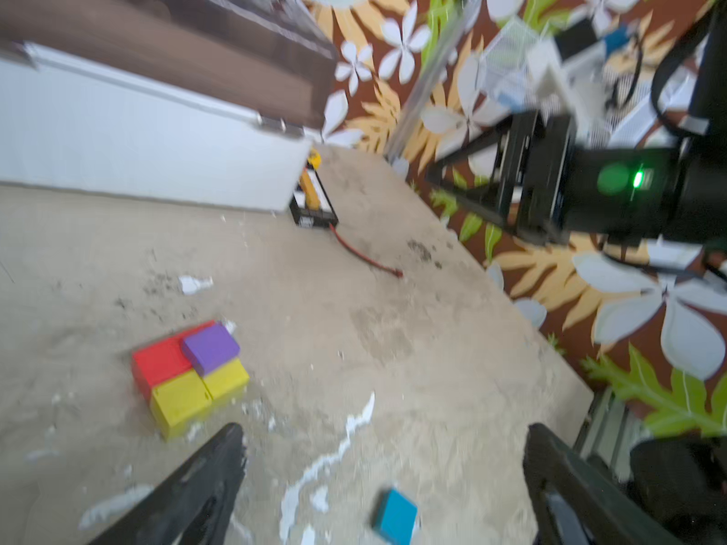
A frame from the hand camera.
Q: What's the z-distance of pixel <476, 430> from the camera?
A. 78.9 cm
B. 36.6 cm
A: B. 36.6 cm
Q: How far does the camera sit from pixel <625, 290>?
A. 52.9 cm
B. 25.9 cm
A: A. 52.9 cm
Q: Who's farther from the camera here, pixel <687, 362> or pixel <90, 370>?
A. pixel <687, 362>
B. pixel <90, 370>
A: A. pixel <687, 362>
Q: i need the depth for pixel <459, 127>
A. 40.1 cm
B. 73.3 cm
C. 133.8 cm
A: B. 73.3 cm
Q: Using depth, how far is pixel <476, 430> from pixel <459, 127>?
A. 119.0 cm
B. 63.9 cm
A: B. 63.9 cm
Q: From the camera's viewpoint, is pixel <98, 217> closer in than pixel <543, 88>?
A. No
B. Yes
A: A. No
